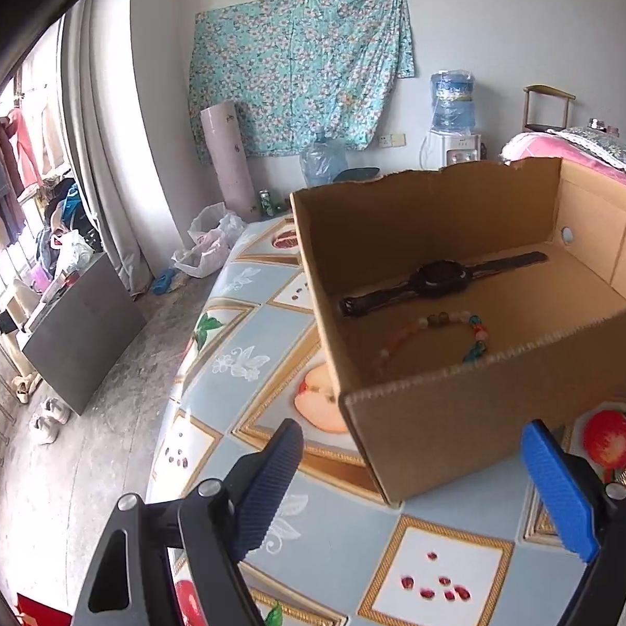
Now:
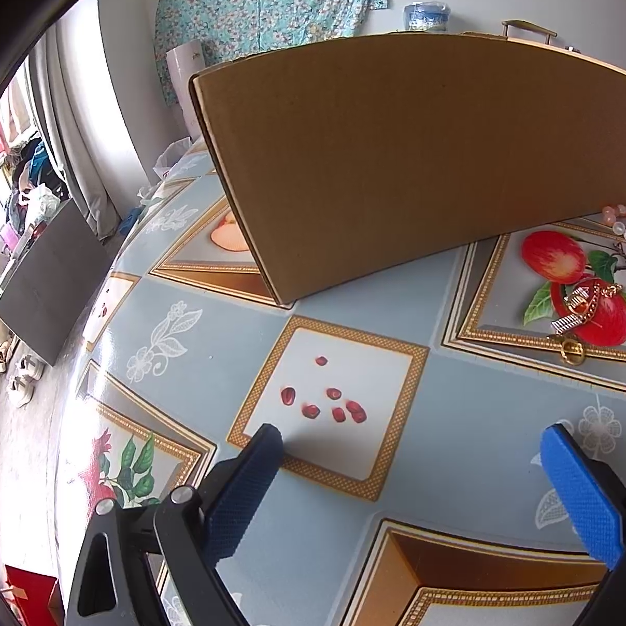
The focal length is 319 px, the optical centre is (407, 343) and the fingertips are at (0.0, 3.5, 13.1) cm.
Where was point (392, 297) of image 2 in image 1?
[483, 499]
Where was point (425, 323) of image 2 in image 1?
[511, 521]
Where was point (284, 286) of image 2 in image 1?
[397, 496]
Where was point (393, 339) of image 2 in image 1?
[487, 536]
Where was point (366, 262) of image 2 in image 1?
[463, 473]
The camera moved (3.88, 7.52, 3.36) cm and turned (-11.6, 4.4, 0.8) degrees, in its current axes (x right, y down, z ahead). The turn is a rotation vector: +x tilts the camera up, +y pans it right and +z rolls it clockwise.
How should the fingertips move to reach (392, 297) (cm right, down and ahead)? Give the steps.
Same point in image 1: (483, 499)
Lens distortion: too large to triangulate
Depth ≈ 14.8 cm
Right of the camera = (x − centre x) × depth ÷ focal length = (392 − 407) × 14.8 ÷ 319 = -0.7 cm
Down from the camera = (y − centre y) × depth ÷ focal length = (297 − 343) × 14.8 ÷ 319 = -2.1 cm
From the fingertips = (right, down, depth) − fingertips = (-0.7, -2.1, 14.8) − (0.0, 3.5, 13.1) = (-0.7, -5.6, 1.7) cm
Would closing now pinch that exact spot? no
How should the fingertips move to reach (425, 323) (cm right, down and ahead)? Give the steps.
Same point in image 1: (511, 521)
Lens distortion: too large to triangulate
Depth ≈ 14.0 cm
Right of the camera = (x − centre x) × depth ÷ focal length = (425 − 407) × 14.0 ÷ 319 = 0.8 cm
Down from the camera = (y − centre y) × depth ÷ focal length = (323 − 343) × 14.0 ÷ 319 = -0.9 cm
From the fingertips = (right, down, depth) − fingertips = (0.8, -0.9, 14.0) − (0.0, 3.5, 13.1) = (0.8, -4.4, 0.9) cm
Would closing now pinch that exact spot? no
